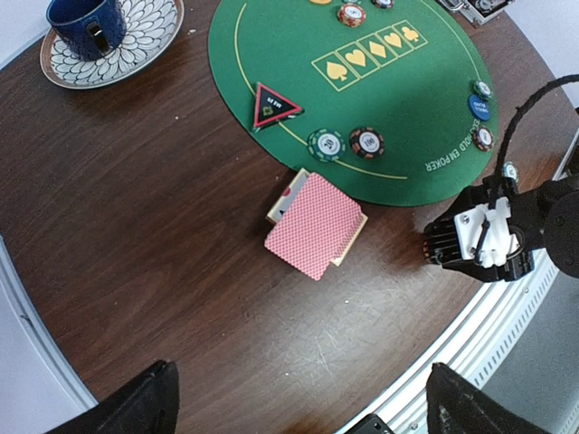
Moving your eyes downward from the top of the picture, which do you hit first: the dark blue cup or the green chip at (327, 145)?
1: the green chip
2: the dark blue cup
2

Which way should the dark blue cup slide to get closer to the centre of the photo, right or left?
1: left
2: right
2

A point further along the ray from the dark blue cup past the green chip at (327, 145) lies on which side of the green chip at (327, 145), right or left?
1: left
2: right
2

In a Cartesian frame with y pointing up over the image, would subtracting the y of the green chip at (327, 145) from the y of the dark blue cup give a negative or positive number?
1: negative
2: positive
2

